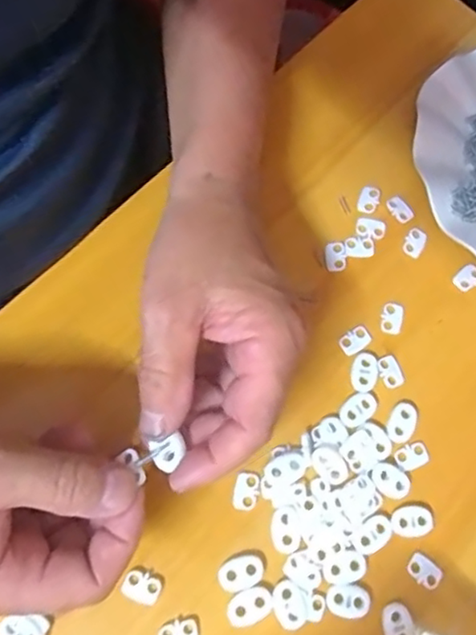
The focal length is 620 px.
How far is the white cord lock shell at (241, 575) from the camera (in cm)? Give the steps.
Edges: (217, 572), (264, 572)
Physical size ≈ 2.4 cm
Size in pixels = 264 - 217 = 47 px
Depth = focal length × physical size / size in pixels = 620 × 2.4 / 47 = 31.7 cm
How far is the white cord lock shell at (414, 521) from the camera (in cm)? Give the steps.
Edges: (390, 521), (433, 521)
Physical size ≈ 2.3 cm
Size in pixels = 433 - 390 = 43 px
Depth = focal length × physical size / size in pixels = 620 × 2.3 / 43 = 33.2 cm
